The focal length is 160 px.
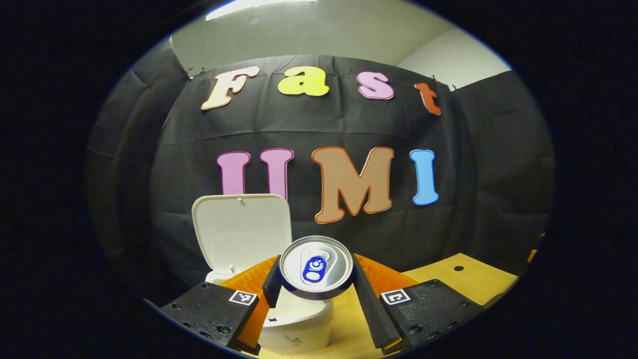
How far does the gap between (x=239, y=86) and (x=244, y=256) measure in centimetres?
78.9

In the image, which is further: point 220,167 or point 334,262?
point 220,167

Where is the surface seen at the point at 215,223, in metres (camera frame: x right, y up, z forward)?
(-0.179, -0.083, 0.221)

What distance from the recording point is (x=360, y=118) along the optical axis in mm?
568

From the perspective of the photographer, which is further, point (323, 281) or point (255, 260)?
point (255, 260)

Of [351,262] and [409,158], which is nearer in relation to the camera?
[351,262]

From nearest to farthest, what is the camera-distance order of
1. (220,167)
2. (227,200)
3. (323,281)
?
1. (323,281)
2. (227,200)
3. (220,167)

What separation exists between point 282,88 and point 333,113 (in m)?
0.270

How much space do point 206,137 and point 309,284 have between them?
707mm

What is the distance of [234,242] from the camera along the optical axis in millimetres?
237

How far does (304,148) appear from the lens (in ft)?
1.809

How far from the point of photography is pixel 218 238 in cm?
22.2

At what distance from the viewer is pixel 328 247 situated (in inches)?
5.18

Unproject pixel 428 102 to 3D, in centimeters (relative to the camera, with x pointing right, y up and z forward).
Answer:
(56.3, 46.0, 56.3)

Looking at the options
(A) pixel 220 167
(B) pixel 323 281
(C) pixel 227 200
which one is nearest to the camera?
(B) pixel 323 281

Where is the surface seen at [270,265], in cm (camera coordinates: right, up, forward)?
(-4.3, -8.5, 11.7)

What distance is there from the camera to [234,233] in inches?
9.37

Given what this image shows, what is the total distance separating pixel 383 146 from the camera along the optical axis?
0.562 metres

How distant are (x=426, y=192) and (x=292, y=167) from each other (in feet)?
1.832

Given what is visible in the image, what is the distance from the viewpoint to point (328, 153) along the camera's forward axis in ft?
1.655

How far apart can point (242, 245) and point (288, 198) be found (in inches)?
12.17

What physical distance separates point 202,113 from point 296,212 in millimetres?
680

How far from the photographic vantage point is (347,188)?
1.772 feet
